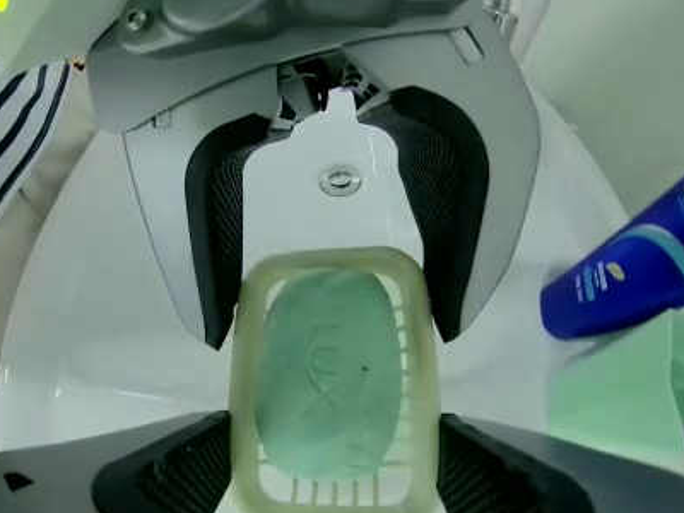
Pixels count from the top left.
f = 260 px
gripper opening for the green soap bar: 0.048 m
